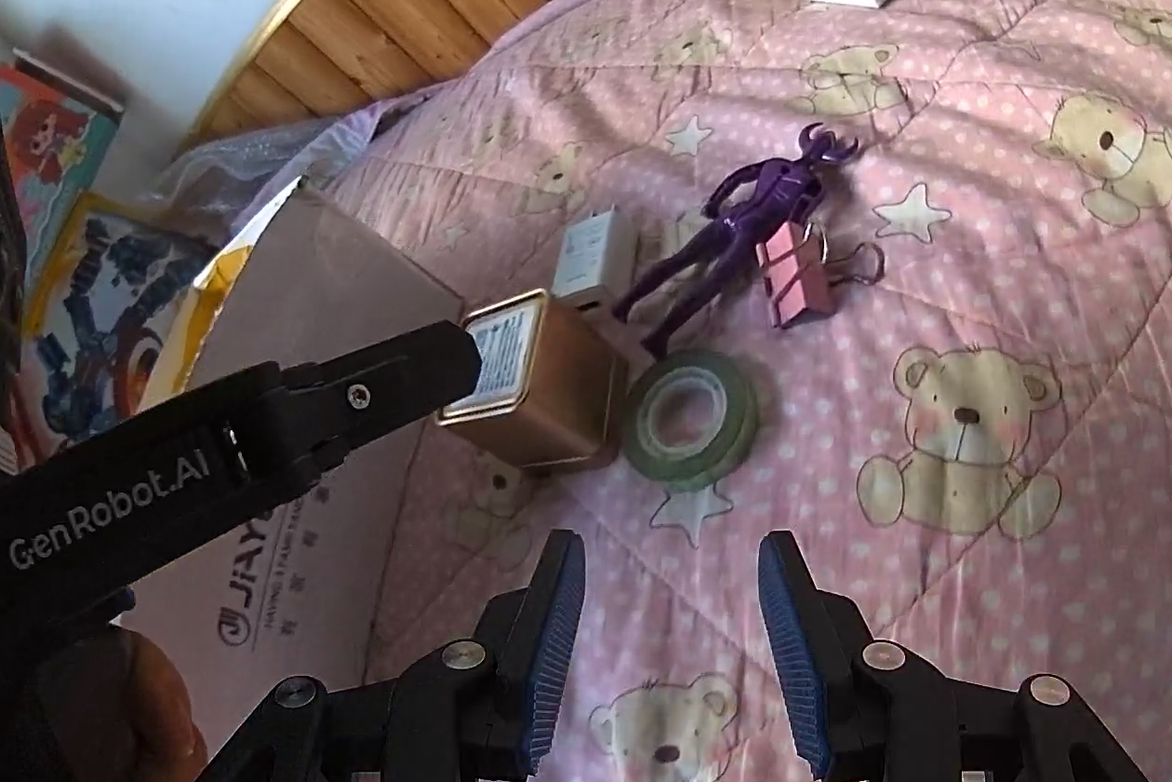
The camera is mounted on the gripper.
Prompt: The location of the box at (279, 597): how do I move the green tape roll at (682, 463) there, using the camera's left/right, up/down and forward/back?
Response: Left by 171 millimetres, down by 64 millimetres, forward by 8 millimetres

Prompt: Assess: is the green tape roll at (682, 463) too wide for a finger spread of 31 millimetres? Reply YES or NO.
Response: YES

